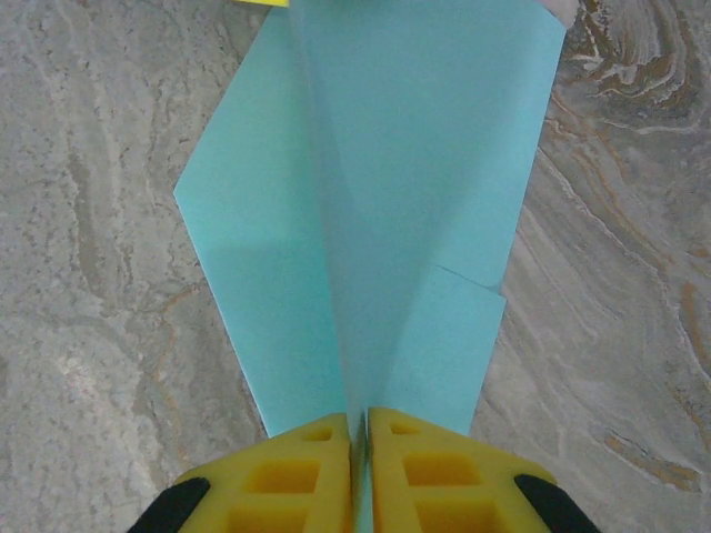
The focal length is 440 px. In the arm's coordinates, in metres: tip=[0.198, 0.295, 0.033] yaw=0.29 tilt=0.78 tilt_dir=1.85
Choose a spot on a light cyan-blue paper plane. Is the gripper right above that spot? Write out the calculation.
Light cyan-blue paper plane: at (351, 188)
Where the gripper would land: (361, 429)
Error right in the image ≈ -0.002 m
Error up in the image ≈ 0.066 m
Image right, in the arm's axes = (cos(yaw), sin(yaw)) = (cos(0.29), sin(0.29)) = (0.958, 0.286)
Image up, in the arm's axes = (-sin(yaw), cos(yaw)) = (-0.286, 0.958)
Move = error right × image right + error up × image up = -0.002 × (0.958, 0.286) + 0.066 × (-0.286, 0.958) = (-0.021, 0.063) m
New position = tip + move = (0.198, 0.295) + (-0.021, 0.063) = (0.177, 0.358) m
Distance to move = √((-0.021)² + 0.063²) = 0.066 m
Lined up (within 0.02 m)? 0.066 ≥ 0.02, so no
